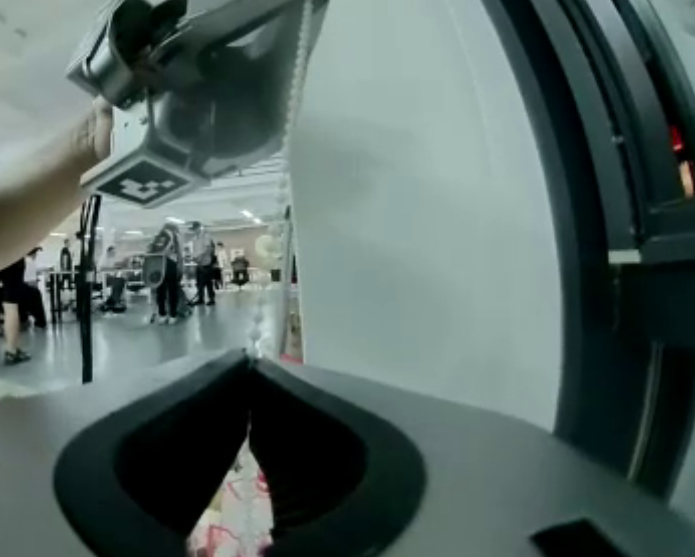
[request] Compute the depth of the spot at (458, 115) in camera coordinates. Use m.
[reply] ~0.270 m.
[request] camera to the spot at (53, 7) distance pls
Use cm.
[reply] ~77.5 cm.
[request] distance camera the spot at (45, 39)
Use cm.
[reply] ~90.9 cm.
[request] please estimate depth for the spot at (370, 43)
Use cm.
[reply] ~25.6 cm.
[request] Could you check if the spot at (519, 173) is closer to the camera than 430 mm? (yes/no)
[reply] Yes.
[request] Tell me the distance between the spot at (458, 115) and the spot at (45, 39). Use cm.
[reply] ~247.6 cm.
